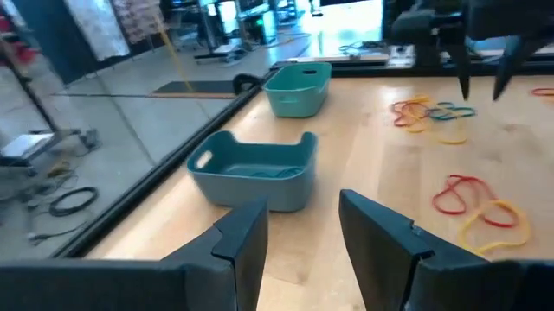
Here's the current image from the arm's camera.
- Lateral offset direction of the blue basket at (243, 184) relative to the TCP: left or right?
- Left
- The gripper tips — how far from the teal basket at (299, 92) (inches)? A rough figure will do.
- Approx. 16 in
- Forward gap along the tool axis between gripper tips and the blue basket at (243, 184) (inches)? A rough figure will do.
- Approx. 7 in
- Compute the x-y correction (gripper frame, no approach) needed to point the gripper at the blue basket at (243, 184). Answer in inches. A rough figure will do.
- Left: 2 in, down: 3 in
